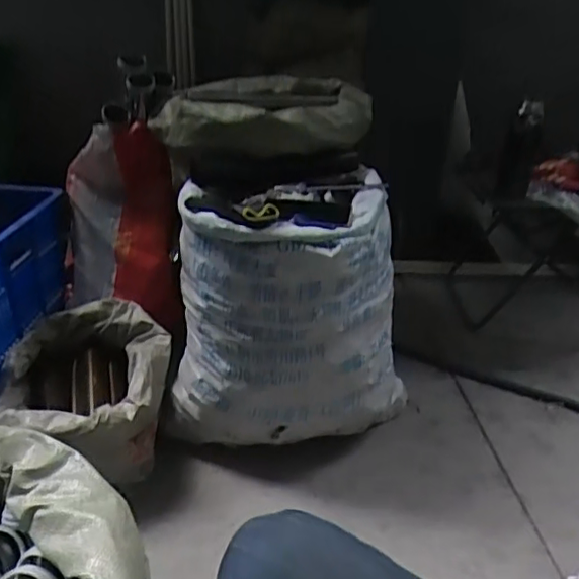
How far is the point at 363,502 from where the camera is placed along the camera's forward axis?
1.09 m

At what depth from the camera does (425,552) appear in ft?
3.29

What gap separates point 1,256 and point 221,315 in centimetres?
48.9

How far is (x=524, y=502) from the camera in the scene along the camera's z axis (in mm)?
1107

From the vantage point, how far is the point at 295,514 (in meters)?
0.49

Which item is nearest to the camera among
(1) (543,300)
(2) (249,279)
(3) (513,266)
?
(2) (249,279)

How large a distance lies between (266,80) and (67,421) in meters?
0.94

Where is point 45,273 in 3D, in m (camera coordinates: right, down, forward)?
(-0.570, -0.037, 1.376)

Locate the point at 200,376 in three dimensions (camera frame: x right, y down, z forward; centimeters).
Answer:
(-17.0, 16.6, 113.2)

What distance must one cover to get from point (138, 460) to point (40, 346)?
342 mm

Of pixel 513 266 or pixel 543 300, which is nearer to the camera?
pixel 543 300

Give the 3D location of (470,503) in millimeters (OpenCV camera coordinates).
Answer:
(336, 399, 1099)

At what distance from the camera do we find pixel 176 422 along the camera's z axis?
3.946 feet

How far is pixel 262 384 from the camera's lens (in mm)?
1074

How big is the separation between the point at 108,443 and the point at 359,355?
1.597 ft

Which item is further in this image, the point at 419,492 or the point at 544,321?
the point at 544,321

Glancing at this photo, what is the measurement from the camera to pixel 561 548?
100.7 centimetres

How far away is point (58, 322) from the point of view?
49.58 inches

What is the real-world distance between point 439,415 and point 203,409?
545 millimetres

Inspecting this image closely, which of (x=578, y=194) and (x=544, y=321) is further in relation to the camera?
(x=544, y=321)

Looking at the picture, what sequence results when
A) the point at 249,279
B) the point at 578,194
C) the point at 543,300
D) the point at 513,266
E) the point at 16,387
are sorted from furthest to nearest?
the point at 513,266
the point at 543,300
the point at 578,194
the point at 16,387
the point at 249,279

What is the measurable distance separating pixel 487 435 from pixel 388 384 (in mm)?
271

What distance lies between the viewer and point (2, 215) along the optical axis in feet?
5.06
